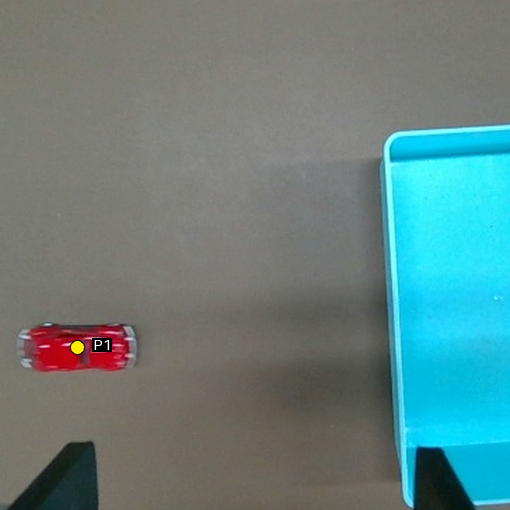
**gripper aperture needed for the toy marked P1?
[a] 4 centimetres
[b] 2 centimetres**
a

